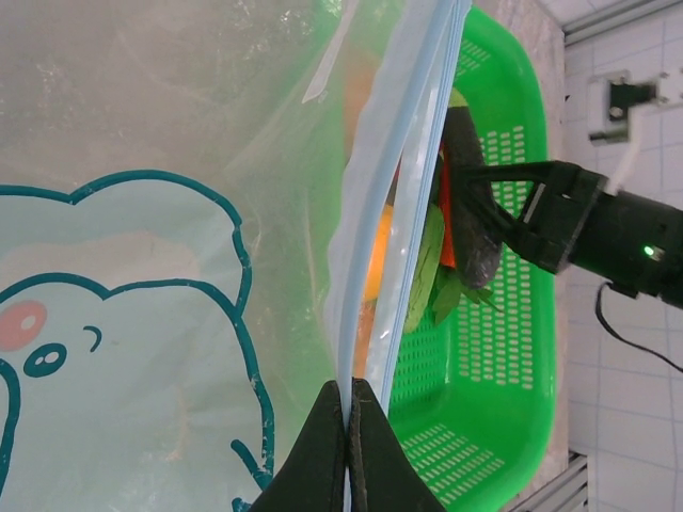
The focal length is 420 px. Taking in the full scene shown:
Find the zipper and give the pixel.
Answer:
(423, 197)

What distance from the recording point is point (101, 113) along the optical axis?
0.230m

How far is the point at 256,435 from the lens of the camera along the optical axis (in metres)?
0.290

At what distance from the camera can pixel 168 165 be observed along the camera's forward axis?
25.4 centimetres

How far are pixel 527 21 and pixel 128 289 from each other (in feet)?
2.099

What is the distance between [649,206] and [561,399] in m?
0.486

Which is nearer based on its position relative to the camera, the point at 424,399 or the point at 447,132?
the point at 447,132

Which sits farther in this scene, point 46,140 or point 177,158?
point 177,158

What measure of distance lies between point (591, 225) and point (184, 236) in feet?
0.838

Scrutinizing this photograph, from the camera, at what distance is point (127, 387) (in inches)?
9.34

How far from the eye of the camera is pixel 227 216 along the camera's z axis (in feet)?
0.915

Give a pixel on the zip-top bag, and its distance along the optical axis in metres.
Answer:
[140,214], 0.242 metres

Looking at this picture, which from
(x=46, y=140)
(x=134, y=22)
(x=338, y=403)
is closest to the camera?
(x=338, y=403)

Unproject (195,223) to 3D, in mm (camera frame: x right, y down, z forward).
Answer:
(-91, -22, 264)

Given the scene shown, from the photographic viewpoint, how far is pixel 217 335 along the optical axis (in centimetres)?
27.4

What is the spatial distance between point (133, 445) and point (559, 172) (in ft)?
1.007

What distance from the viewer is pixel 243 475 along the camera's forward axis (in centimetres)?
28.1

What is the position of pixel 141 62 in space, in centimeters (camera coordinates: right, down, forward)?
(-11.8, -11.6, 24.5)

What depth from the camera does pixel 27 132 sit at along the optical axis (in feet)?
0.681
